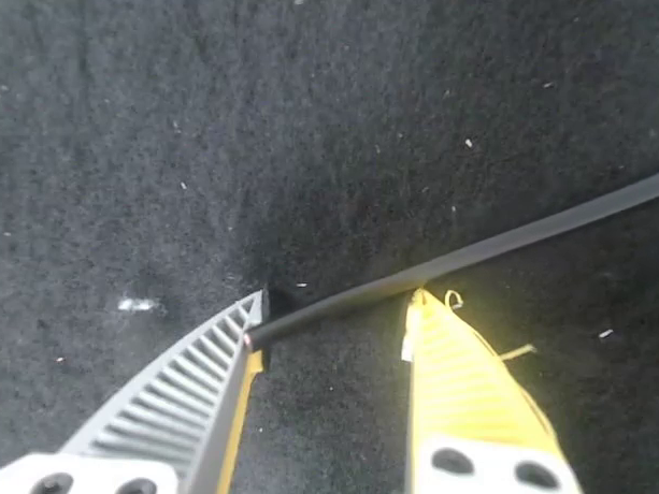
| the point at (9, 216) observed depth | 11.7 centimetres |
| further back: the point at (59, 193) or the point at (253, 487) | the point at (253, 487) |
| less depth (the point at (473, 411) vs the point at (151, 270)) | the point at (473, 411) |
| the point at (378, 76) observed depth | 10.8 centimetres |
